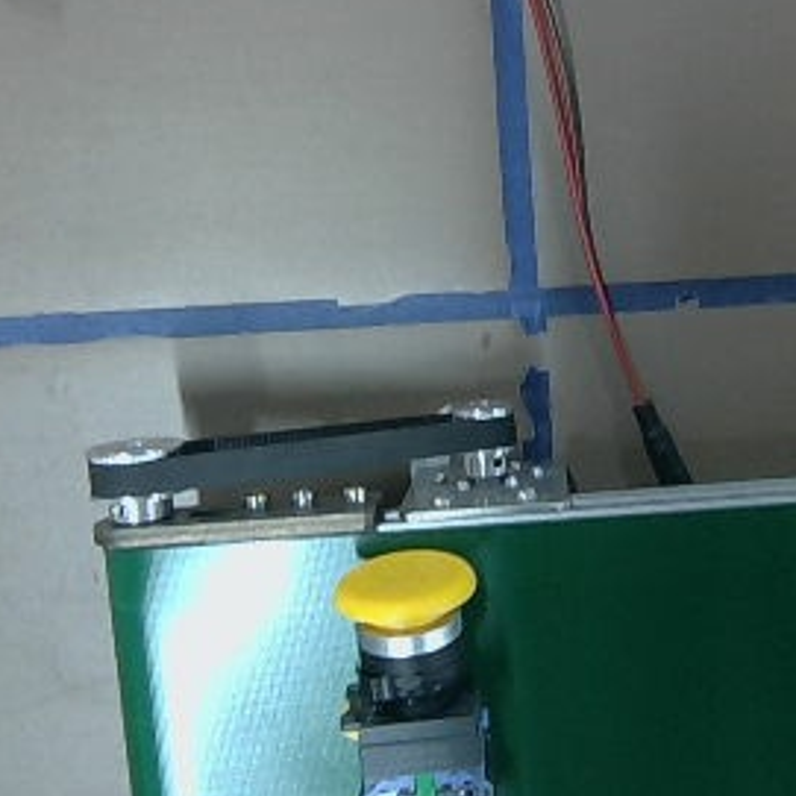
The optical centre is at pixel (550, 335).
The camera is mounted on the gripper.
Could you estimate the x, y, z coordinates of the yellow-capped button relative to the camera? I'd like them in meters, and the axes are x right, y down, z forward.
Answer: (-0.039, 0.070, 0.374)
